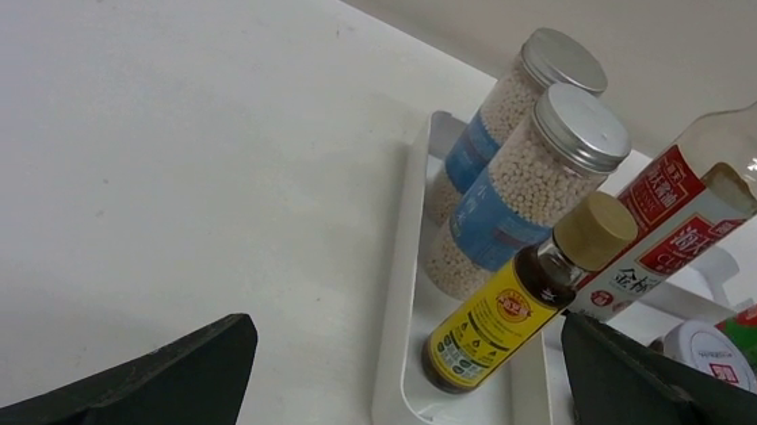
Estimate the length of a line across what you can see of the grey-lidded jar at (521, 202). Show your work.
Real span: about 15.4 cm
Edge pixels: (447, 293), (602, 104)
Span in the image = sqrt((602 - 447)^2 + (293 - 104)^2) = 244 px
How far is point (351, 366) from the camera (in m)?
0.31
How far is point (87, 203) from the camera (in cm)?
29.1
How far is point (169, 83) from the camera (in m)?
0.37
